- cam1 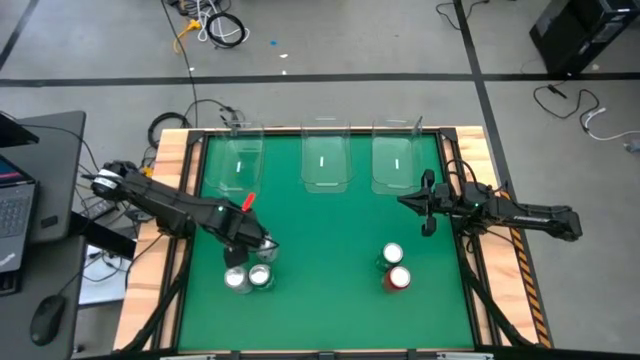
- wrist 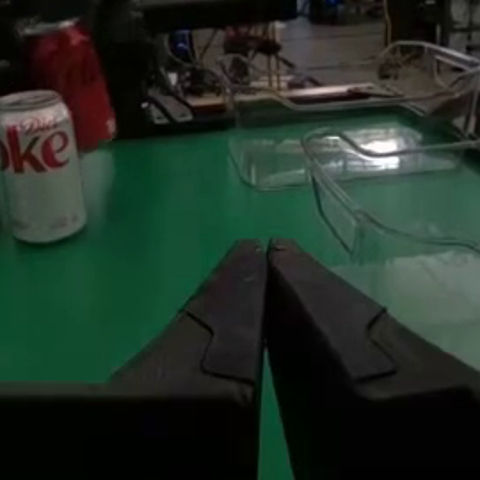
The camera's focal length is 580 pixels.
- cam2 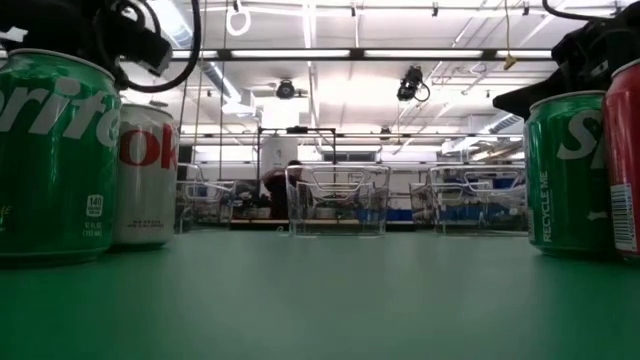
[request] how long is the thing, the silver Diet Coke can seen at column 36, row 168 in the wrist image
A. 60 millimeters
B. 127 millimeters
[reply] B. 127 millimeters
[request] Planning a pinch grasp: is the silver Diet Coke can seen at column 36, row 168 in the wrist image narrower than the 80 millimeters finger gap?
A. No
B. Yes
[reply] B. Yes
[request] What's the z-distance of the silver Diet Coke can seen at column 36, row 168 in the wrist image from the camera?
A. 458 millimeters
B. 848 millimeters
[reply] A. 458 millimeters
